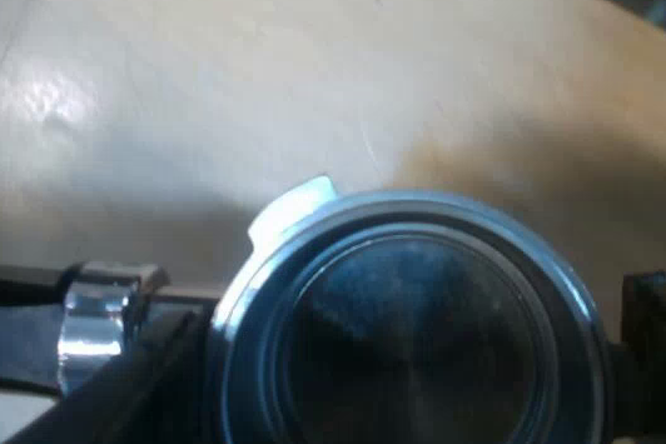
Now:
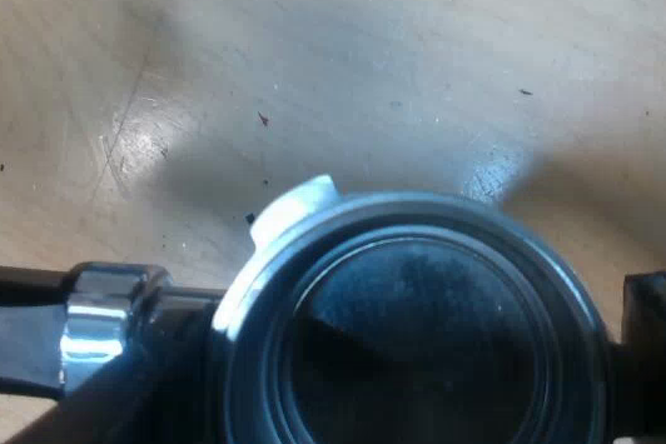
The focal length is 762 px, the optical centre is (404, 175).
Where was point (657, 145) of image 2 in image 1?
out of view
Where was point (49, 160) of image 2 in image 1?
out of view
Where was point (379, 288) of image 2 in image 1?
moved
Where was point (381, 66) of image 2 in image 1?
hidden
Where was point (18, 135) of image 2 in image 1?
out of view
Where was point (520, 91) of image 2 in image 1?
hidden
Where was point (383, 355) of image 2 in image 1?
moved
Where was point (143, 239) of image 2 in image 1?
out of view
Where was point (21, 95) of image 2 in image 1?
out of view
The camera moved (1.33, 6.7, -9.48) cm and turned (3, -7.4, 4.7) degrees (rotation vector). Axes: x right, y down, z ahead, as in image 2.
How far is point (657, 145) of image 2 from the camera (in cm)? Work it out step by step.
Same point in image 1: out of view, so can't triangulate
Estimated depth ≈ 25.8 cm
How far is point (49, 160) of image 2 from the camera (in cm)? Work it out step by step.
Same point in image 1: out of view, so can't triangulate
Estimated depth ≈ 32.1 cm
